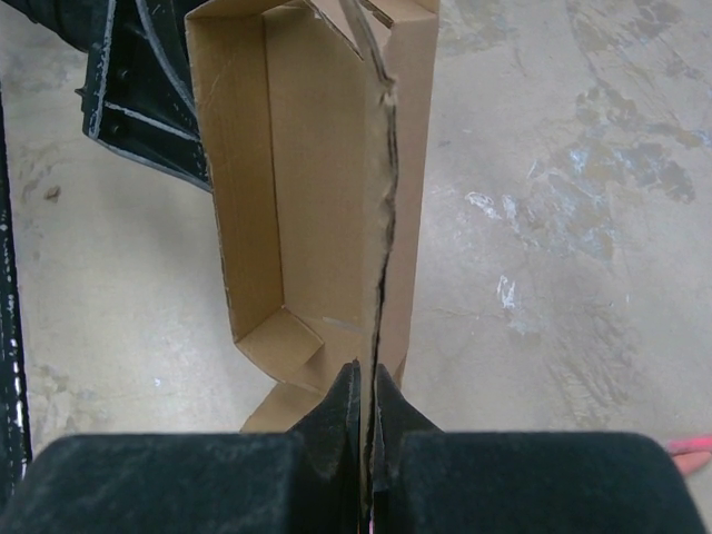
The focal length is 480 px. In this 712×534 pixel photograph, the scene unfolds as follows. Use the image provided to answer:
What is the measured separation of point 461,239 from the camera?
36.8 centimetres

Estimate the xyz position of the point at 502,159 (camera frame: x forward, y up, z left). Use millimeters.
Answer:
(391, 88, -119)

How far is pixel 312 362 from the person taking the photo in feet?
0.93

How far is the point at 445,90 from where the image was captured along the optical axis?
42.6 centimetres

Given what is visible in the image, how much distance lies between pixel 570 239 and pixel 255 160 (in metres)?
0.24

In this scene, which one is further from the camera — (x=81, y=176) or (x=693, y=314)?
(x=81, y=176)

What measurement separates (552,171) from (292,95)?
0.799 ft

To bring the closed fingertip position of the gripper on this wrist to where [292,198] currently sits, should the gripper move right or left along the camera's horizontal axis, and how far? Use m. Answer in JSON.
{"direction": "left", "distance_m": 0.036}

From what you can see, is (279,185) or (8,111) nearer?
(279,185)

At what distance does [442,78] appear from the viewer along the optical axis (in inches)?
17.01

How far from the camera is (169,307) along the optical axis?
14.76 inches

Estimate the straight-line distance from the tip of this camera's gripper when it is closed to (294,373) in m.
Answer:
0.13

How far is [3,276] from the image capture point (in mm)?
402

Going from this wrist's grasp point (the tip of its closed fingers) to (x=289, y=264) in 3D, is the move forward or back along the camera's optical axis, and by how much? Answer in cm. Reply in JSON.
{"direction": "forward", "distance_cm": 12.0}

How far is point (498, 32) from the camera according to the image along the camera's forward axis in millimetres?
446

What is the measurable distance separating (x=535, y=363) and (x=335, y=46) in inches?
9.40

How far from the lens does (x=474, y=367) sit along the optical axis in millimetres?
329

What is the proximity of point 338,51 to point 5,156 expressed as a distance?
40.5cm

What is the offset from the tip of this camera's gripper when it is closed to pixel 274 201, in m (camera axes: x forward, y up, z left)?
(0.107, 0.062, 0.046)

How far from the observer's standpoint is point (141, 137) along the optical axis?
0.26 metres

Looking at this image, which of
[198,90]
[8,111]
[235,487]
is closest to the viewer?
[235,487]

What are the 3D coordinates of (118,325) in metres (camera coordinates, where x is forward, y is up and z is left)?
(0.374, -0.045, 0.182)

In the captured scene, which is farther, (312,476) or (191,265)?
(191,265)

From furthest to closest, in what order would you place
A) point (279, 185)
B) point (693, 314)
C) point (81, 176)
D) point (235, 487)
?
point (81, 176)
point (693, 314)
point (279, 185)
point (235, 487)

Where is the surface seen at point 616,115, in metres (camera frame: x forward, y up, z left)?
(0.396, 0.127, -0.218)

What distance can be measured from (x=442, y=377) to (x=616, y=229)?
0.17 m

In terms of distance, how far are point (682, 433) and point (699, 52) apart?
32.9cm
